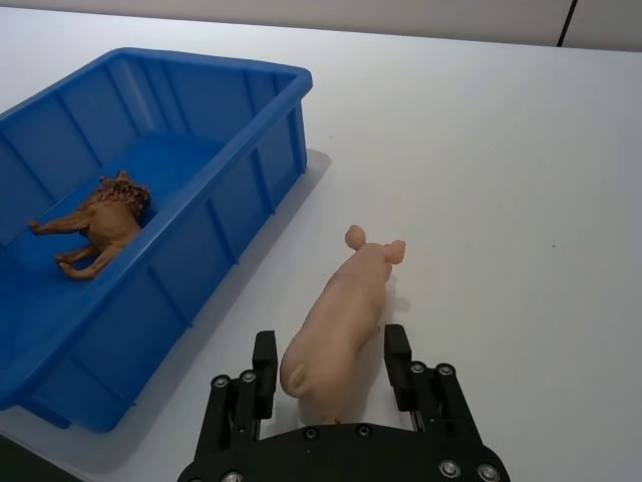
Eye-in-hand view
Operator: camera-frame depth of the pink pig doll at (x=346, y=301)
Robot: Approximately 171 millimeters.
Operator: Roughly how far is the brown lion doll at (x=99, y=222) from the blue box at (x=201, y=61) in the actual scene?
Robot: It's about 140 millimeters.
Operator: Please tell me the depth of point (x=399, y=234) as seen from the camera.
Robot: Point (x=399, y=234) sits about 258 millimeters away.
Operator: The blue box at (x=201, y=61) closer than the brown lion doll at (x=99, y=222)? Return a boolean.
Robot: false
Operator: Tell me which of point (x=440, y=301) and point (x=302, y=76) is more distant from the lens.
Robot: Point (x=302, y=76) lies farther out.
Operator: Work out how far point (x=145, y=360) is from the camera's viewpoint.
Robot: I'd estimate 194 millimeters.
